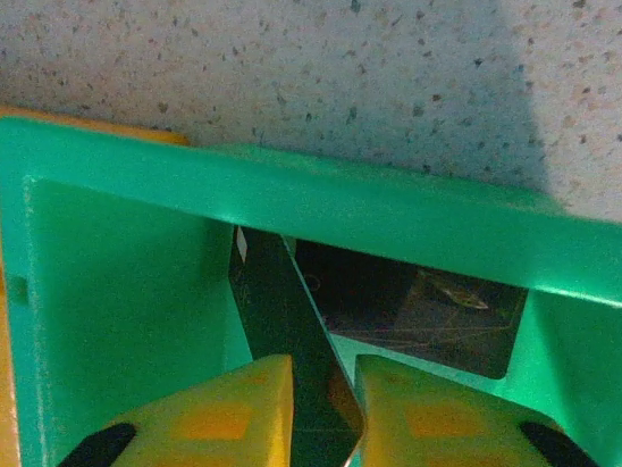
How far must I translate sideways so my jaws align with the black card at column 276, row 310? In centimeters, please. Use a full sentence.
The sideways correction needed to align the end effector with the black card at column 276, row 310 is 1.3 cm to the left.
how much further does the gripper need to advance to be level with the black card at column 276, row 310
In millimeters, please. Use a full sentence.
The approach depth from the fingertips to the black card at column 276, row 310 is about 30 mm.
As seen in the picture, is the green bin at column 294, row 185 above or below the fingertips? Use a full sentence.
In the picture, the green bin at column 294, row 185 is above the fingertips.
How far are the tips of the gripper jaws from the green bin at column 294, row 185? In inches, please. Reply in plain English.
Straight-line range from the fingertips to the green bin at column 294, row 185: 1.8 in.
